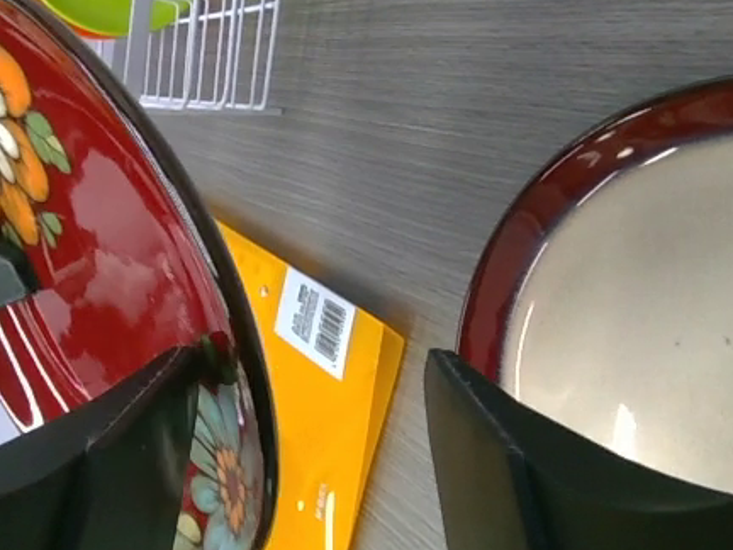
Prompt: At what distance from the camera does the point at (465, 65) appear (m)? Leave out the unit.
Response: 0.309

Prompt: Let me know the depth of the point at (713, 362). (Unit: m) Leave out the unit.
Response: 0.212

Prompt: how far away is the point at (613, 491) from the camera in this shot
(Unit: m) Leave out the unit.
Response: 0.070

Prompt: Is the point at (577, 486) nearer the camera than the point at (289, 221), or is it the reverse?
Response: point at (577, 486)

